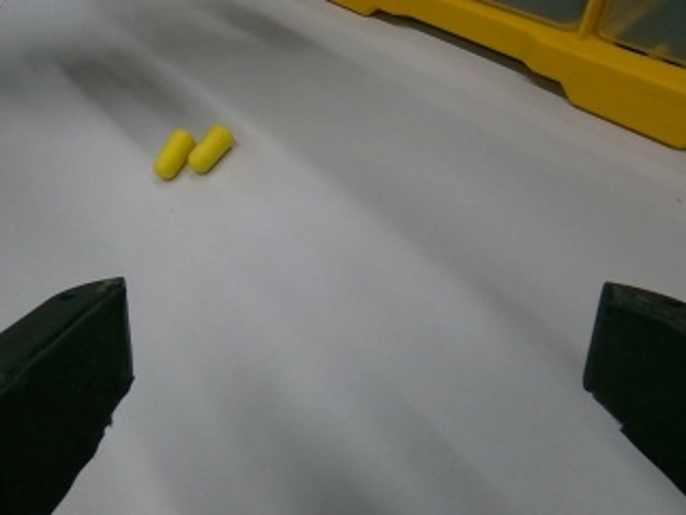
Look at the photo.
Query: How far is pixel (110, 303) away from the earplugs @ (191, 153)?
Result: Roughly 155 millimeters.
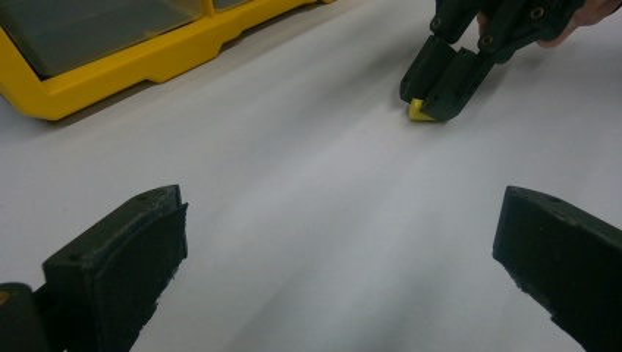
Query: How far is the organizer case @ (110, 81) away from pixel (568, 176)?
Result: Roughly 281 millimeters.
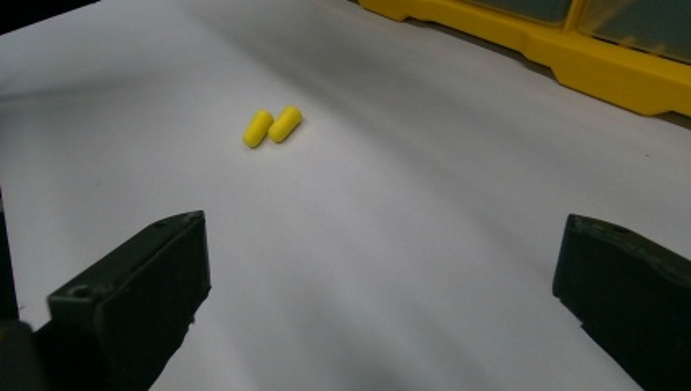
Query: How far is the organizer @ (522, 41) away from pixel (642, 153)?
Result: Roughly 96 millimeters.
